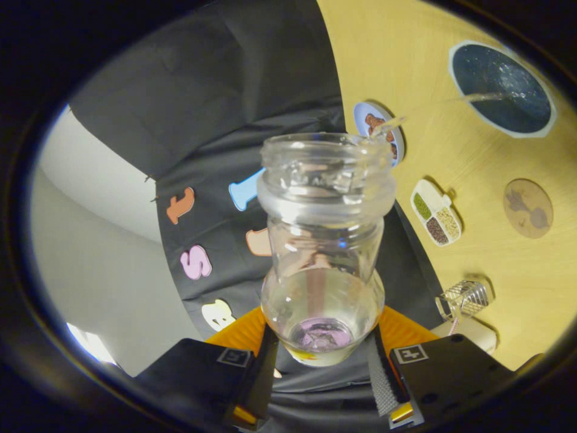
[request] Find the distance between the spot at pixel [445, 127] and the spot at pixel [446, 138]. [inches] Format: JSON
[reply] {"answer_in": 0.8}
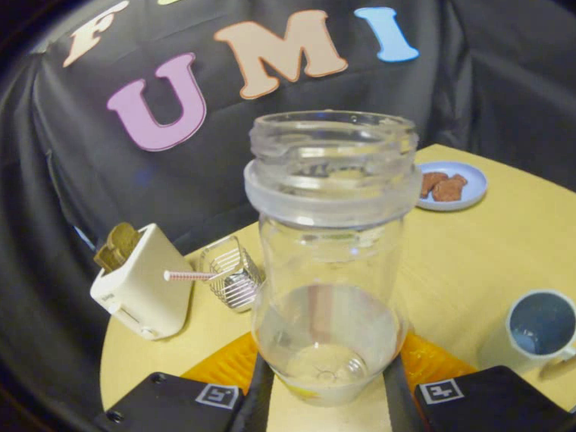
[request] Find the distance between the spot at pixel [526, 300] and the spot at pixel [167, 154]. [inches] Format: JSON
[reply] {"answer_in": 33.0}
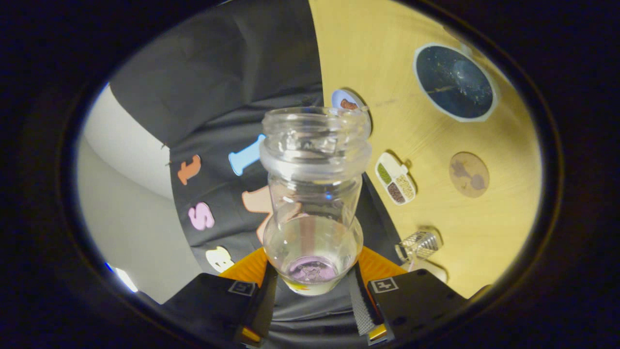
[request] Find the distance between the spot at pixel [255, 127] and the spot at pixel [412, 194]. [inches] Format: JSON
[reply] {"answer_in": 37.2}
